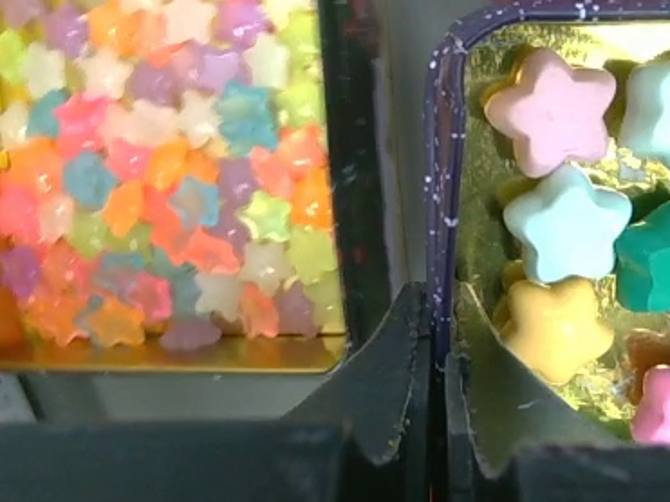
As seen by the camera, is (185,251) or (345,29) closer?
(345,29)

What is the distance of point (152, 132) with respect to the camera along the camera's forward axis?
28.0 cm

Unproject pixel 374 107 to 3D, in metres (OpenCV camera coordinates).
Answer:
(0.014, -0.050, 0.243)

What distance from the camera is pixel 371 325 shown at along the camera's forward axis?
0.229 meters

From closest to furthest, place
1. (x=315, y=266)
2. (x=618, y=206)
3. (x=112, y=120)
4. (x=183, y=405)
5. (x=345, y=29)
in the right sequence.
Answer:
1. (x=618, y=206)
2. (x=345, y=29)
3. (x=315, y=266)
4. (x=112, y=120)
5. (x=183, y=405)

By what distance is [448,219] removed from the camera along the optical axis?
101mm

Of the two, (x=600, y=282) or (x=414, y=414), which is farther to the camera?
(x=600, y=282)

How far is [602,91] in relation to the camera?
122 millimetres

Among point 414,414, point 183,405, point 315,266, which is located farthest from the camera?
point 183,405

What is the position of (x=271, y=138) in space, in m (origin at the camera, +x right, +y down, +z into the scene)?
(-0.023, -0.042, 0.263)

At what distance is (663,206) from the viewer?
13.0cm

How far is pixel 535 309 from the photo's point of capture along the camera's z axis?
134mm

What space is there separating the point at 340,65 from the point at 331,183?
0.122ft

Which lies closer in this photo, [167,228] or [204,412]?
[167,228]

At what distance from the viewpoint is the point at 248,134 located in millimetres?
266

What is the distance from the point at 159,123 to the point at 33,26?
0.069 metres

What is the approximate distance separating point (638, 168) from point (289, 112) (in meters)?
0.153

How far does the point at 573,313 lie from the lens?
0.436ft

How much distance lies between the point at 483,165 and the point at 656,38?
4.1 centimetres

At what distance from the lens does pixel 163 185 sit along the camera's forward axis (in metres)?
0.280

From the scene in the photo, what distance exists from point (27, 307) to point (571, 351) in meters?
0.243

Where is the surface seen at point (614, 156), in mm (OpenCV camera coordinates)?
(55, -18, 131)

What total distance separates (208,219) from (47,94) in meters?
0.086
